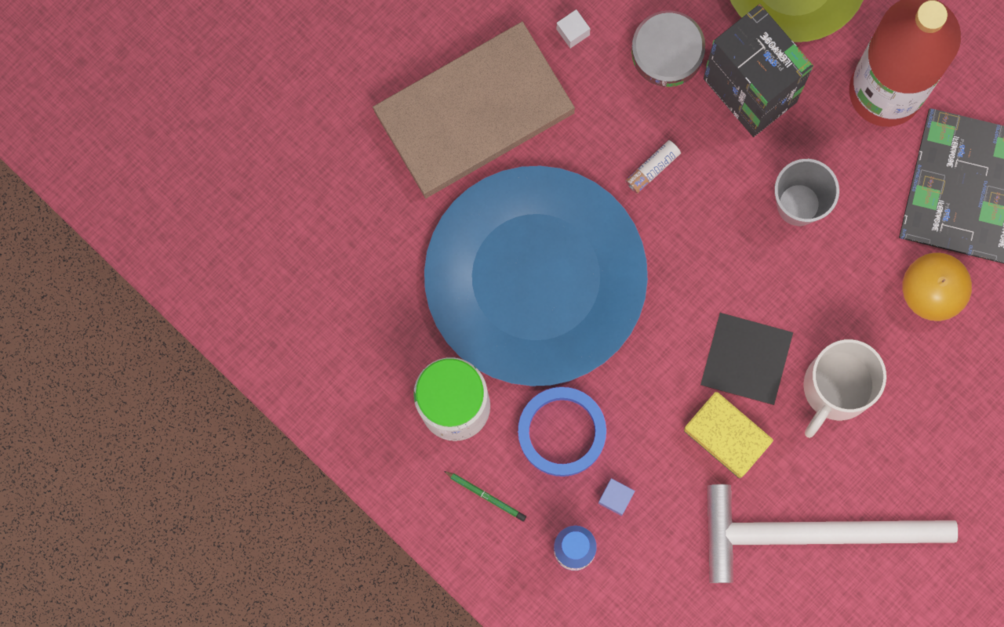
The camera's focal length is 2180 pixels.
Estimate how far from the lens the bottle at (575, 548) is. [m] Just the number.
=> 2.37
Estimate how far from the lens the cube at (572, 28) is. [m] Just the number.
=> 2.55
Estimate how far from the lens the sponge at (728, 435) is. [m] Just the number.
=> 2.47
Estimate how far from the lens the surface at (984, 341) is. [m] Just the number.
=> 2.51
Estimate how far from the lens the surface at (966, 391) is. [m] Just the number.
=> 2.50
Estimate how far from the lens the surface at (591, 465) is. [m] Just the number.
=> 2.49
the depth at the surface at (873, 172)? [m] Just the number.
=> 2.54
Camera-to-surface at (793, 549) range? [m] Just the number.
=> 2.48
